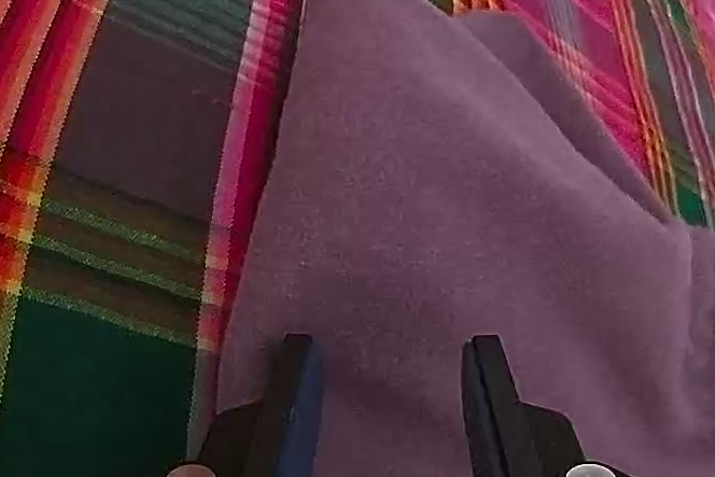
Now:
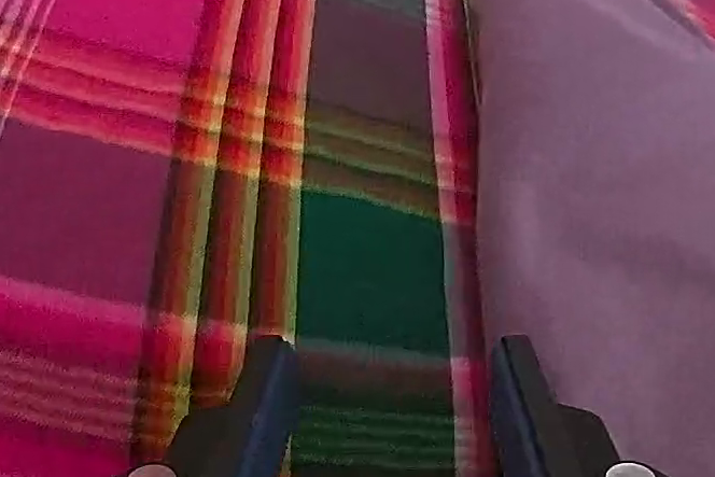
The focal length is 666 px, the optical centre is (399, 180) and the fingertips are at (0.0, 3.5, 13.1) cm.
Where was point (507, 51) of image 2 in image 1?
[322, 127]
